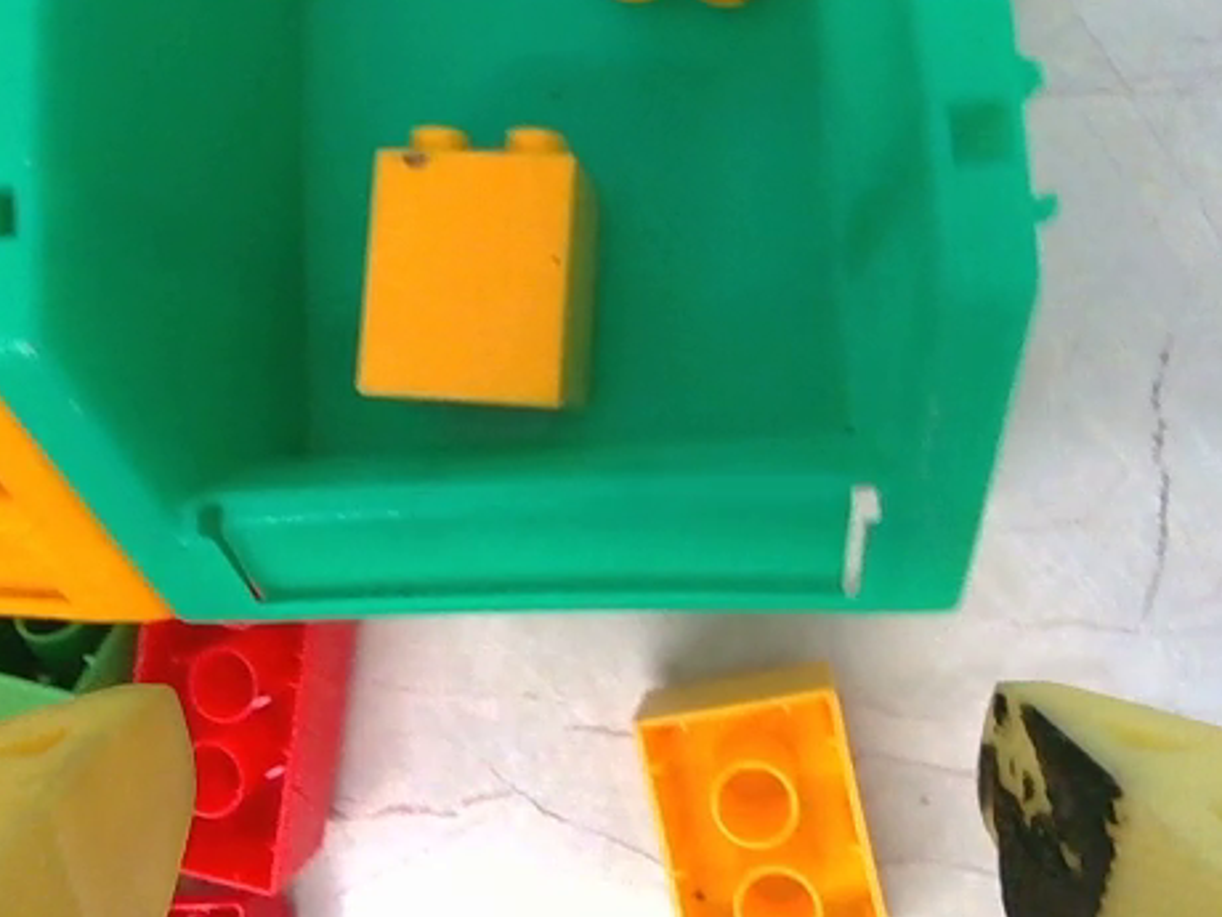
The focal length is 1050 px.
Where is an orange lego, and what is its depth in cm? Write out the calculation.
Pixel: (766, 827)
Opposite edges: (665, 860), (862, 816)
Span in the image = √((862 − 665)² + (860 − 816)²) = 202 px
Actual span ≈ 3.1 cm
Distance from the camera = focal length × actual span ÷ span in the image = 1050 × 3.1 ÷ 202 = 16.1 cm
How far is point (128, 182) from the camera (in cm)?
14.4
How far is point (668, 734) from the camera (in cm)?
16.3
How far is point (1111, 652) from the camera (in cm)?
17.1
